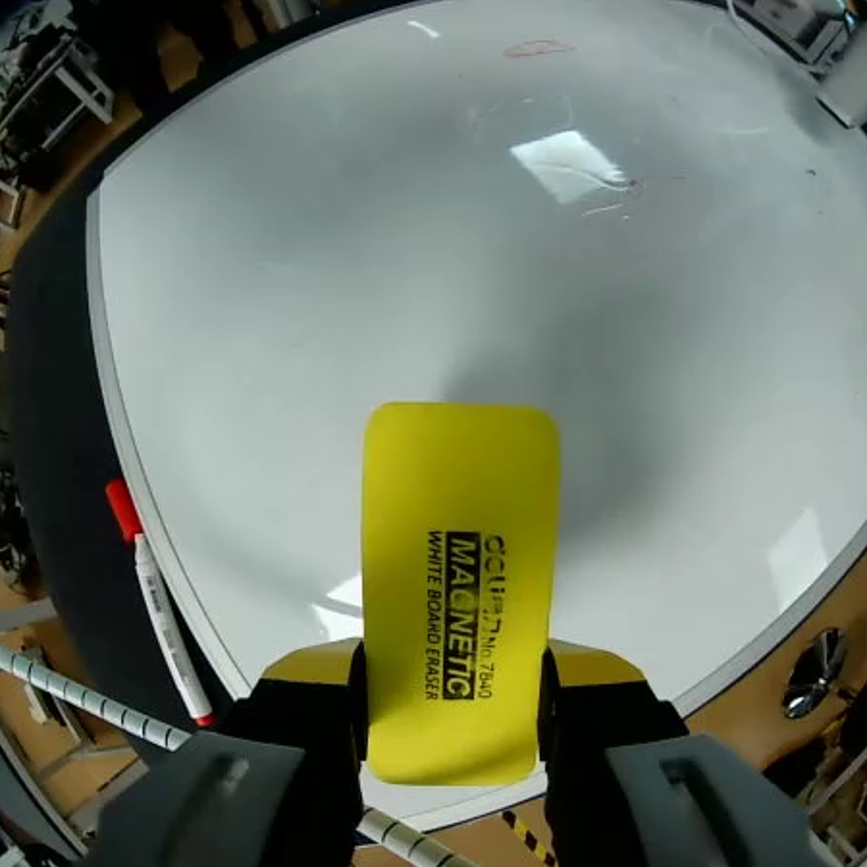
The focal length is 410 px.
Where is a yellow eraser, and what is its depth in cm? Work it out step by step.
Location: (457, 478)
Endpoints: (363, 594), (550, 594)
Span in pixels = 550 - 363 = 187 px
Actual span ≈ 4.3 cm
Distance from the camera = focal length · actual span / span in pixels = 410 · 4.3 / 187 = 9.4 cm
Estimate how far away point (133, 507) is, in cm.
18.4
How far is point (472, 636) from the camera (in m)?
0.09
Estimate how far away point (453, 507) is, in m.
0.09
